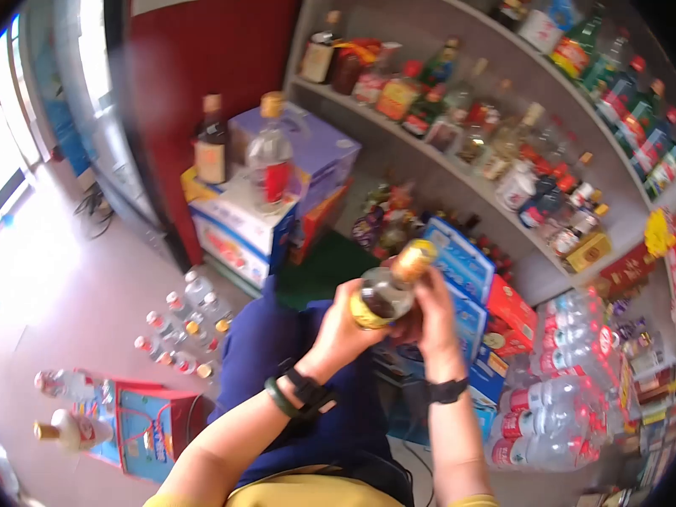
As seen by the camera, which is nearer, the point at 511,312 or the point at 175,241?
the point at 511,312

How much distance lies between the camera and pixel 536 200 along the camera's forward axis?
0.481m

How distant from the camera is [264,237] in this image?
0.517 metres

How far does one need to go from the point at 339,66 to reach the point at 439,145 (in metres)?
0.298

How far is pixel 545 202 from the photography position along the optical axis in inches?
18.44

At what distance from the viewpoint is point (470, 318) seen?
1.734 ft

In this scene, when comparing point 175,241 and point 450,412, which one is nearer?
point 450,412

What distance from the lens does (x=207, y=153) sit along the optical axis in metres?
0.423

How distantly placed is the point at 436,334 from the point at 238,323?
327mm

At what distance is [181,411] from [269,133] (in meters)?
0.564

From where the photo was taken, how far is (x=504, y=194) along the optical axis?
0.518 m

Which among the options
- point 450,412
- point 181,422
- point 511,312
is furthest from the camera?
point 511,312

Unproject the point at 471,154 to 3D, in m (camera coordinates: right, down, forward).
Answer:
(0.309, -0.229, 0.509)

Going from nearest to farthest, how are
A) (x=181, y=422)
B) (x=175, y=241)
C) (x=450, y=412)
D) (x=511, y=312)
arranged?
(x=450, y=412) → (x=181, y=422) → (x=511, y=312) → (x=175, y=241)

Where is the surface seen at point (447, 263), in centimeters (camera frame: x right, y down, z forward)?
(26.6, 2.3, 59.3)

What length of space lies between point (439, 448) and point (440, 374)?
0.134 m

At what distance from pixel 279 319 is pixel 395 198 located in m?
0.647

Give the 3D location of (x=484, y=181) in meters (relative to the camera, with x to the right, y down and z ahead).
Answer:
(0.366, -0.180, 0.557)

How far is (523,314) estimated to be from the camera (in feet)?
1.799

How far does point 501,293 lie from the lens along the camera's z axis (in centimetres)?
56.8

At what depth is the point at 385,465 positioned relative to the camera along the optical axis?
32.8cm

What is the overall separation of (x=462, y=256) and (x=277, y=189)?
483mm

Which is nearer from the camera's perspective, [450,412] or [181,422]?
[450,412]
